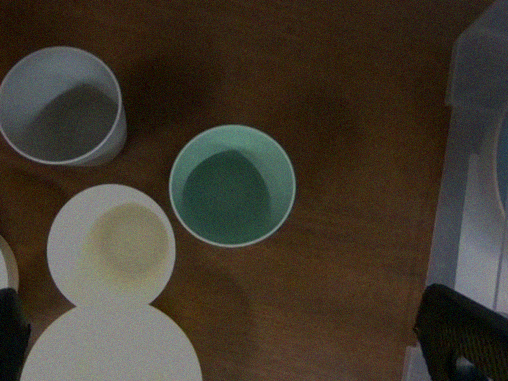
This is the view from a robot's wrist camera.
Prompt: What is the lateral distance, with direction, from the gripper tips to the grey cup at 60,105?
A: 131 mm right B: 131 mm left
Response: B

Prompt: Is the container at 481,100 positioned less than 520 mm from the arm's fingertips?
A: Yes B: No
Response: A

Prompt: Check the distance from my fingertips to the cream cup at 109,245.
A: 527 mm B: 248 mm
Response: B

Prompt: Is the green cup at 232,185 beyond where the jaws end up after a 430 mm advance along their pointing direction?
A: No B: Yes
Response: A

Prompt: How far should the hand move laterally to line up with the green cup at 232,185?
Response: 5 mm right

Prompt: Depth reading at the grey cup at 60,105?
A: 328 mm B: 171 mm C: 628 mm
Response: A

